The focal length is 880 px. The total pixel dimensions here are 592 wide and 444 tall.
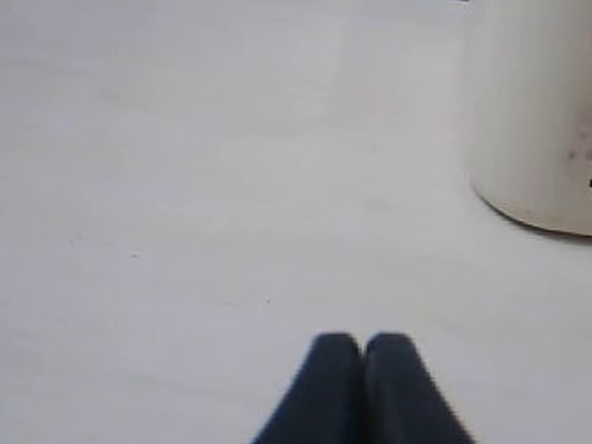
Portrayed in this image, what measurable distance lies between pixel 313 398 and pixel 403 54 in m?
0.527

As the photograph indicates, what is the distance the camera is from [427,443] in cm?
8.8

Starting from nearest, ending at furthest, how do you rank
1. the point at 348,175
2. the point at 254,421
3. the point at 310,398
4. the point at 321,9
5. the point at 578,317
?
the point at 310,398, the point at 254,421, the point at 578,317, the point at 348,175, the point at 321,9

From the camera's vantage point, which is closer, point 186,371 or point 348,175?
point 186,371

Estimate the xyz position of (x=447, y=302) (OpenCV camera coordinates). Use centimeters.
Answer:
(6.8, 3.7, 40.0)

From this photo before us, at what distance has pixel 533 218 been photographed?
1.432 ft

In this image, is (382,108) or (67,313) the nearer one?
(67,313)

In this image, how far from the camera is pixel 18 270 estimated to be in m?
0.400

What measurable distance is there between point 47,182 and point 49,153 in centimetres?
2.6

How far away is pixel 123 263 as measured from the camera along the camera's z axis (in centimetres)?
40.9

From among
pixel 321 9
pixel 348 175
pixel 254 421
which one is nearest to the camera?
pixel 254 421

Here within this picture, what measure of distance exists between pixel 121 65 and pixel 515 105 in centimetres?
26.3

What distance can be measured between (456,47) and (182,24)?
0.192m

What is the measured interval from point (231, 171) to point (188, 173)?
0.023 meters

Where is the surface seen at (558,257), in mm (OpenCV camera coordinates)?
(129, 18, 431)

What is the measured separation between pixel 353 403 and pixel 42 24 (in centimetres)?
54.8

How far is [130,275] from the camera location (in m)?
0.402

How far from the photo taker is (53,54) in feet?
1.842

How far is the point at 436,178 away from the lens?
1.575ft

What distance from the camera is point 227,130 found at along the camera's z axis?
506 millimetres

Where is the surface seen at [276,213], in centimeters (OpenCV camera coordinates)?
(-1.0, -0.5, 44.5)

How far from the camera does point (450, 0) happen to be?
2.243 ft

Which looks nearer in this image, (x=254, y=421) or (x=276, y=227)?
(x=254, y=421)
